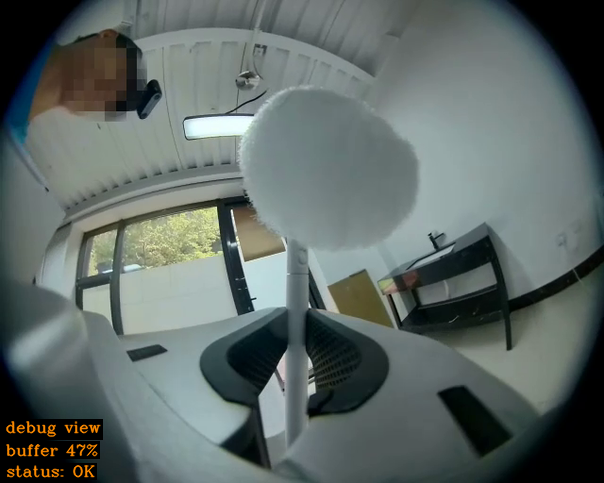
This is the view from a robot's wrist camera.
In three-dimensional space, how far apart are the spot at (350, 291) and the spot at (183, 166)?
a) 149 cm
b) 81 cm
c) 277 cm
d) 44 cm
c) 277 cm
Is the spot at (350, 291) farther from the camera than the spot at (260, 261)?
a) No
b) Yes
a) No
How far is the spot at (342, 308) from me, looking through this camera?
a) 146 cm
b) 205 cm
a) 146 cm
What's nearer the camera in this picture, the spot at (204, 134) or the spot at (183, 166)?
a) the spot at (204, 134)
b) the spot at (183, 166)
a) the spot at (204, 134)
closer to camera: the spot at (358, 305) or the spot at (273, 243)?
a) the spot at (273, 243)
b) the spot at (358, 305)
b) the spot at (358, 305)
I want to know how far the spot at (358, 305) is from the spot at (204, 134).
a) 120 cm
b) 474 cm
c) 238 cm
c) 238 cm
